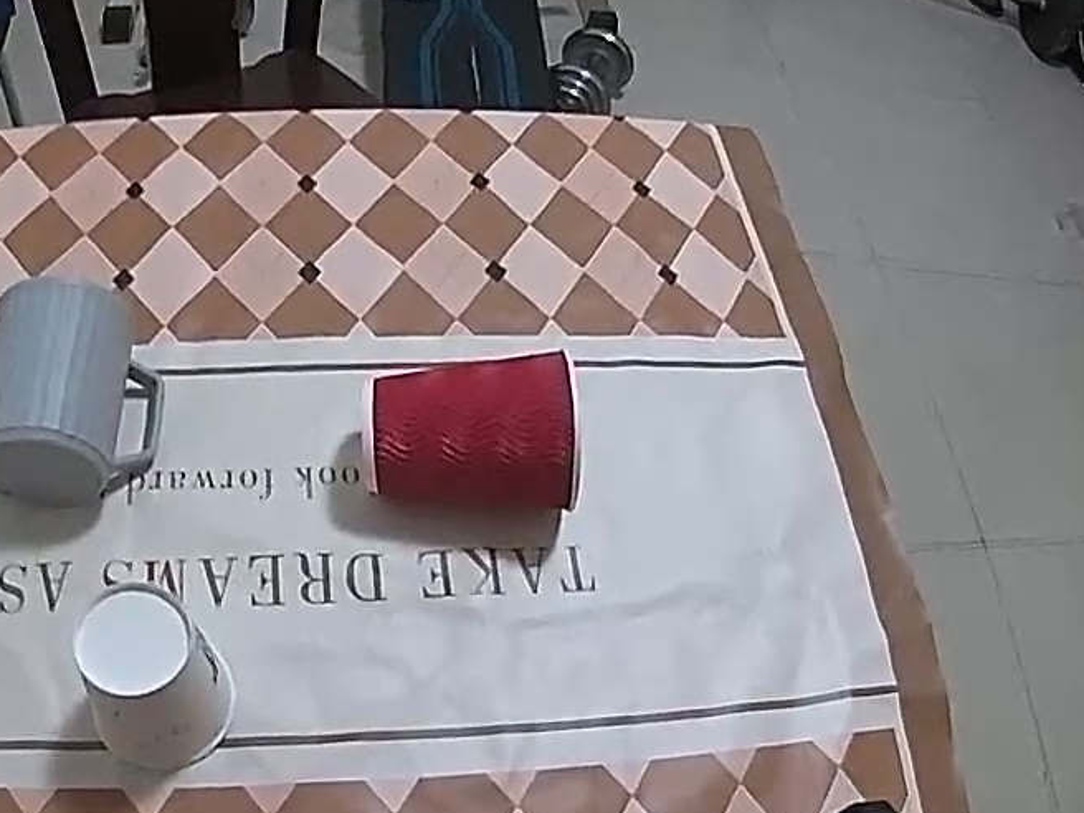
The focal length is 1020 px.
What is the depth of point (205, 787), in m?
0.48
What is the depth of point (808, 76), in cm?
196.9
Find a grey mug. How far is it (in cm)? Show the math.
Position in the image: (58, 370)
Edges: (53, 504), (90, 282)
Size in pixels = √((90 - 53)² + (504 - 282)²) = 225 px
True size ≈ 12.1 cm
Depth = focal length × true size / size in pixels = 1020 × 12.1 / 225 = 54.9 cm
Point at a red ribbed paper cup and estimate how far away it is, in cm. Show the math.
Position in the image: (481, 430)
Edges: (366, 445), (575, 428)
Size in pixels = √((575 - 366)² + (445 - 428)²) = 210 px
True size ≈ 10.5 cm
Depth = focal length × true size / size in pixels = 1020 × 10.5 / 210 = 51.0 cm
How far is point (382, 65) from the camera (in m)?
1.69
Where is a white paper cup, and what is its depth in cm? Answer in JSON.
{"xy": [159, 691], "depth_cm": 41.8}
